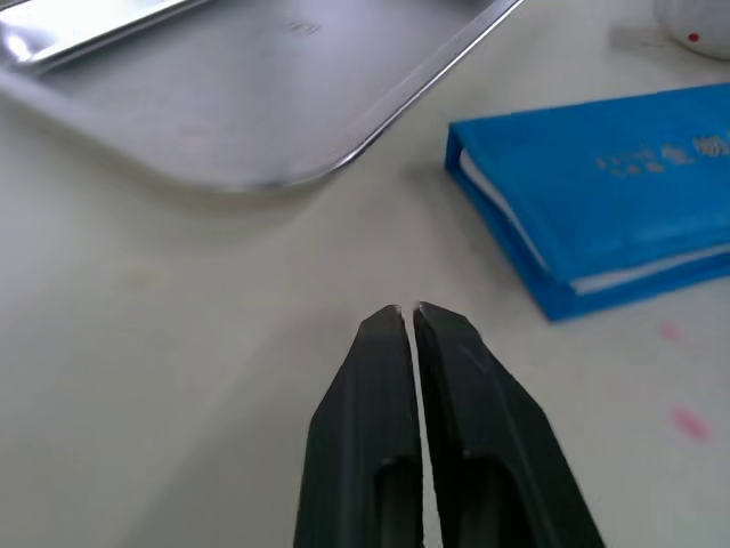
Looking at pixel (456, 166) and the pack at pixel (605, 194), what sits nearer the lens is the pack at pixel (605, 194).
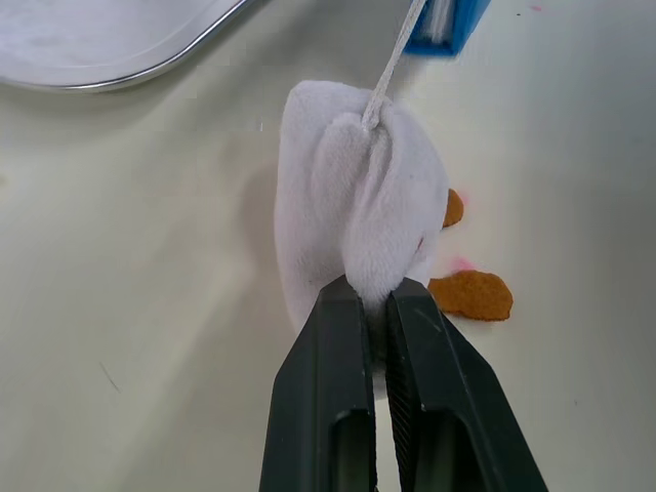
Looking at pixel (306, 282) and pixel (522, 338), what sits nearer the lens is pixel (306, 282).
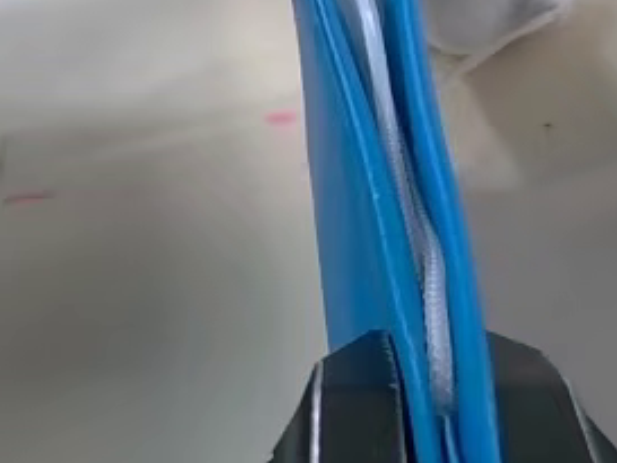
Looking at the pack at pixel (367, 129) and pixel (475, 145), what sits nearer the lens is the pack at pixel (367, 129).
